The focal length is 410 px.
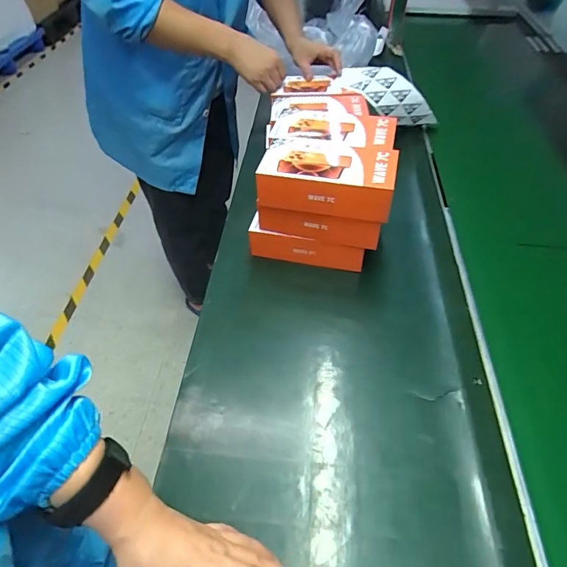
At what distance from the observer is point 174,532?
0.328m

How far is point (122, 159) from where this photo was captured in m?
1.122

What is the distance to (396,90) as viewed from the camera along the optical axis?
0.823 meters

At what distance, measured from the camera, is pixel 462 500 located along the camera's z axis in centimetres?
43.2

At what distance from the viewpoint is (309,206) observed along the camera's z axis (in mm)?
569

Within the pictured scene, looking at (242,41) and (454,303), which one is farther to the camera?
(242,41)

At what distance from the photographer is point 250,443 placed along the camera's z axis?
1.555 ft

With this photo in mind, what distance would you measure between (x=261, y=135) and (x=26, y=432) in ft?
2.652

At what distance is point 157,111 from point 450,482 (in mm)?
978

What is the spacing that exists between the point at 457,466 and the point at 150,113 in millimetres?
975

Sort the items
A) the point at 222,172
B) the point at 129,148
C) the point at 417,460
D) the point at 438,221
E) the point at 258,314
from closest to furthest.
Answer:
the point at 417,460 < the point at 258,314 < the point at 438,221 < the point at 129,148 < the point at 222,172

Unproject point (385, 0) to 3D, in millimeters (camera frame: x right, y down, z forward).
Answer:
(384, -1069, 1547)

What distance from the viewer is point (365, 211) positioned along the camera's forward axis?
0.546m

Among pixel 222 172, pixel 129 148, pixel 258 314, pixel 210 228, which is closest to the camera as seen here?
pixel 258 314

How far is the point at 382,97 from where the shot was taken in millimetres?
821

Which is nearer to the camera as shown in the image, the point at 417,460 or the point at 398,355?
the point at 417,460

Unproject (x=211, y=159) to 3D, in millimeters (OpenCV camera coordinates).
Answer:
(-227, -389, 1289)

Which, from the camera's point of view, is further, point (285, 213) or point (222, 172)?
point (222, 172)

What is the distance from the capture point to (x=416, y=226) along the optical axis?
2.281 ft

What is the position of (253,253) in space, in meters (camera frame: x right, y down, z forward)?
(-0.051, -0.051, 0.684)

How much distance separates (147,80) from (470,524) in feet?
3.429

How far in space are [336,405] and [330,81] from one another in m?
0.683

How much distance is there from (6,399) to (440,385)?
0.457 metres
